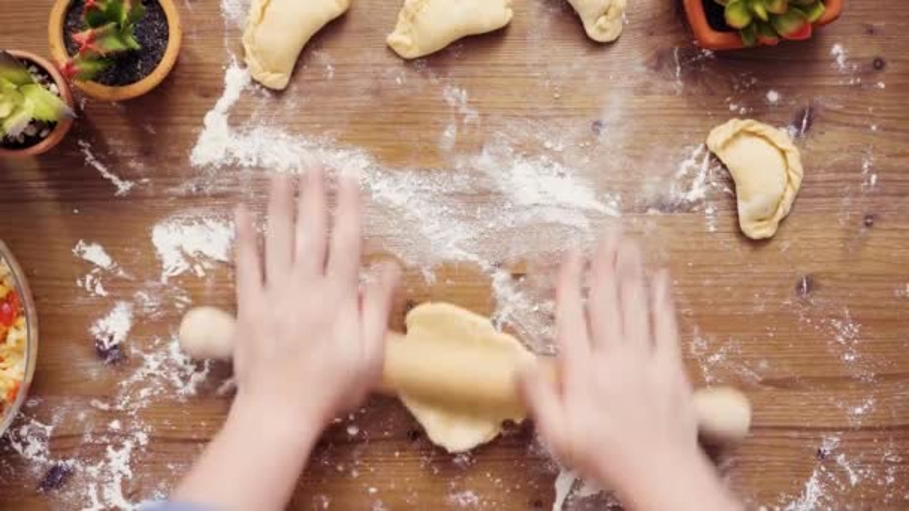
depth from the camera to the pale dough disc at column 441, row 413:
114.8 centimeters
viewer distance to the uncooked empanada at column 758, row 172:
115.6 centimeters
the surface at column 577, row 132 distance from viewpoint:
117.6 centimeters
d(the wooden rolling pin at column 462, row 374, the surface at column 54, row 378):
30.7 centimeters
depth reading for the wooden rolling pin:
112.7 centimeters
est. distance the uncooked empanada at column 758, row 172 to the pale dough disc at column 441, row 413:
29.1 centimeters
